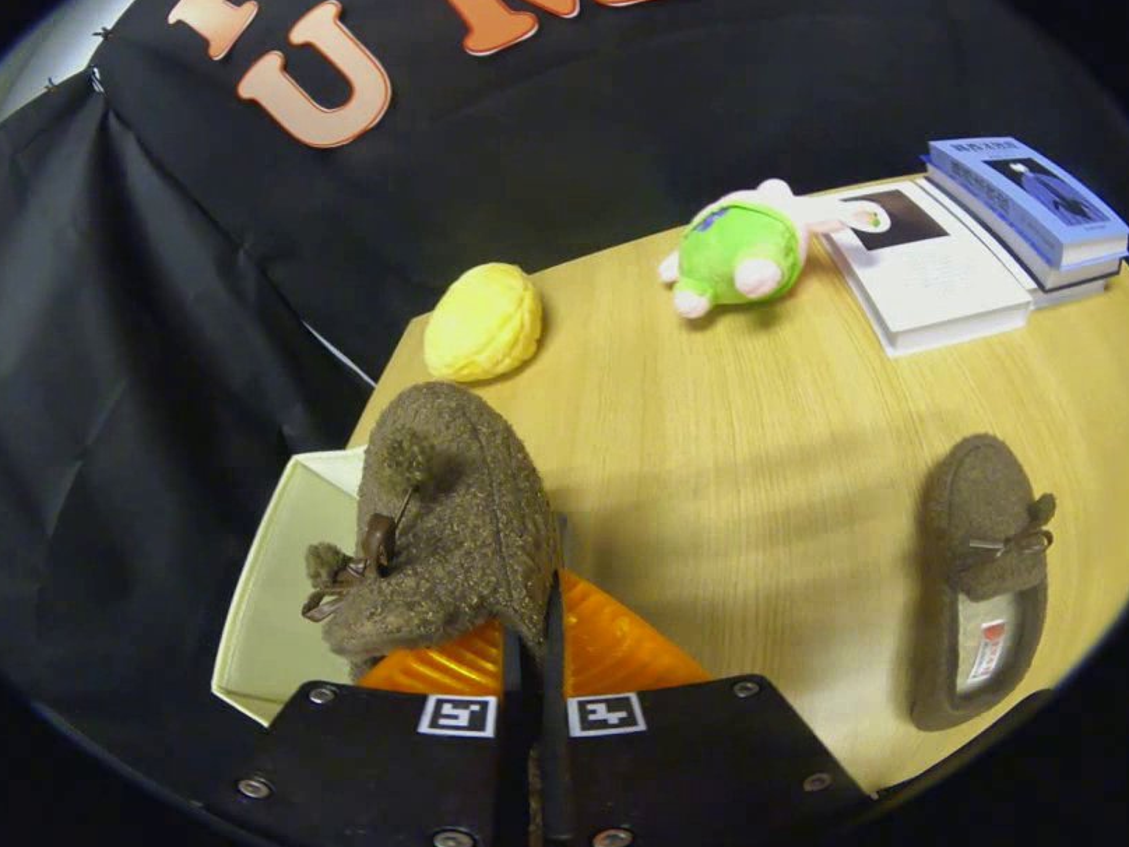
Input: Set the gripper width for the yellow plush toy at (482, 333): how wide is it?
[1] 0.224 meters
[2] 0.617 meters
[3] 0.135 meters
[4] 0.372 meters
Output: [3] 0.135 meters
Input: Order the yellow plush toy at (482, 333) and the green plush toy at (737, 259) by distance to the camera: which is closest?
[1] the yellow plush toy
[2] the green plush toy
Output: [2] the green plush toy
